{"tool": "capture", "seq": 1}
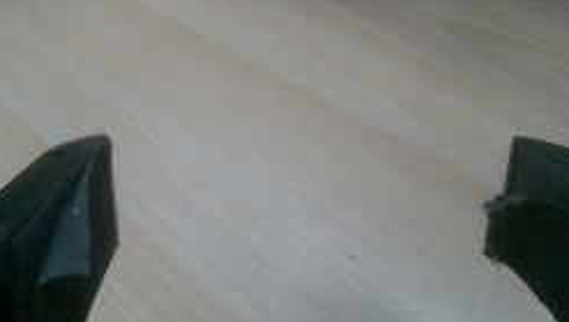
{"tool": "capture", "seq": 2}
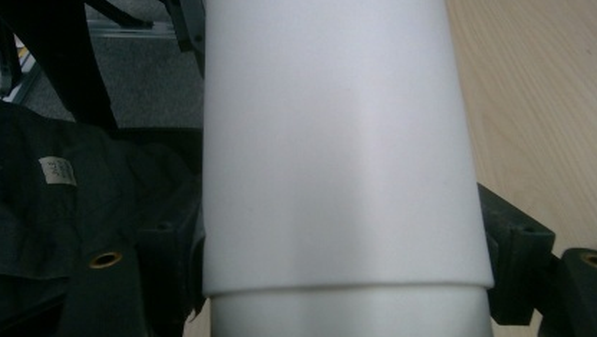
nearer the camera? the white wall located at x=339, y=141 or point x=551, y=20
the white wall located at x=339, y=141
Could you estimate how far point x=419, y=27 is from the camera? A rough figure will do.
7 centimeters
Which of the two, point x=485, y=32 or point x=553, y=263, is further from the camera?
point x=485, y=32
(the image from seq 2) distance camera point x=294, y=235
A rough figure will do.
6 centimeters
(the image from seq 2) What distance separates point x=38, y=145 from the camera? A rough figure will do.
32 centimeters
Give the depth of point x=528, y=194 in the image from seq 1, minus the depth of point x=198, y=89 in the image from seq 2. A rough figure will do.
-101 centimeters
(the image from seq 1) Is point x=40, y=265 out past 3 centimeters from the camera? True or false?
true
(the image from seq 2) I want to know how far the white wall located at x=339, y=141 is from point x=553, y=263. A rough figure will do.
5 centimeters
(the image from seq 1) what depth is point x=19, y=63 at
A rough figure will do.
22 centimeters
